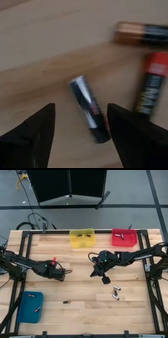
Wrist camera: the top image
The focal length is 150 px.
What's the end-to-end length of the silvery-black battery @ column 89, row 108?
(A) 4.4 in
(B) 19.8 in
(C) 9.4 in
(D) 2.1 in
D
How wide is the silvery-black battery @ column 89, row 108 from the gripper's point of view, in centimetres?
1.3 cm
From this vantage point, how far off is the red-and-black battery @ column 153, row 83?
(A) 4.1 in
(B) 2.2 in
A
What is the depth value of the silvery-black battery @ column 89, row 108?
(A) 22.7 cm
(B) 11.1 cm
B
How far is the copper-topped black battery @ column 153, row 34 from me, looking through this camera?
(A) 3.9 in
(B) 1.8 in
A
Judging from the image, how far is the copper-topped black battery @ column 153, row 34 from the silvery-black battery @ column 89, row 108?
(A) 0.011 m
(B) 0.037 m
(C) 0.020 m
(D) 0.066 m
D
